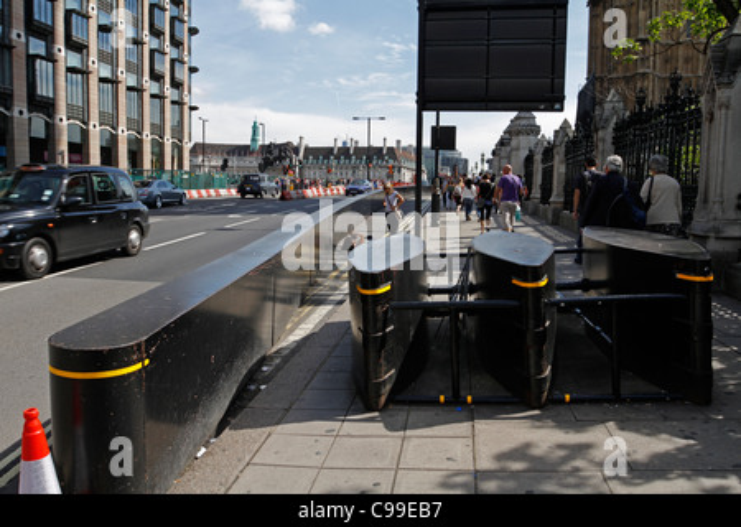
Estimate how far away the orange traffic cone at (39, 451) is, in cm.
286.3
